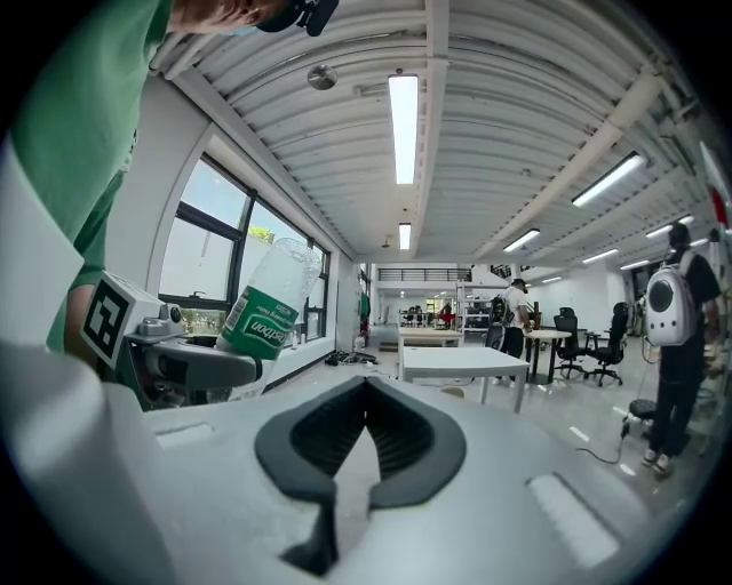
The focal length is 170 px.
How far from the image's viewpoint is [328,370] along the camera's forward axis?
2.747m

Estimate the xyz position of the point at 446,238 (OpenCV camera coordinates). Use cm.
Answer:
(182.5, -128.3, 379.7)

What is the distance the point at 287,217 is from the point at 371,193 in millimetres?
1404

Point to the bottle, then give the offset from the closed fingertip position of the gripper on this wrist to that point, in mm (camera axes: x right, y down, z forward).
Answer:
(265, 299), offset (-81, -46, 27)

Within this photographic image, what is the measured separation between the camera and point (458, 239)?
381.2cm

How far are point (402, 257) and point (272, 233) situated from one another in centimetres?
351.3

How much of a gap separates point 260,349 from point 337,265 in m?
4.116

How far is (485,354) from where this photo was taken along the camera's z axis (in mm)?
1110

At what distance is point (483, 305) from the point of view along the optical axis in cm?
445.9

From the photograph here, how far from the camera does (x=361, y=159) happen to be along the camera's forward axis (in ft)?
5.713

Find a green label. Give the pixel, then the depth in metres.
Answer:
(259, 326), 0.129 metres

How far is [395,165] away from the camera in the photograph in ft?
4.787

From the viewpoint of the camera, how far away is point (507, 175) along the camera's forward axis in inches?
64.44

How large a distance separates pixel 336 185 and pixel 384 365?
317.0 centimetres

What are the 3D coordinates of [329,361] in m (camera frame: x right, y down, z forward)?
(-0.744, 1.303, 3.046)

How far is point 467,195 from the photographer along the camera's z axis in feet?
7.336

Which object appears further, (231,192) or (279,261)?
(231,192)

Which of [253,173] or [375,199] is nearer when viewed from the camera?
[253,173]

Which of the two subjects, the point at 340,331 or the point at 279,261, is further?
the point at 340,331
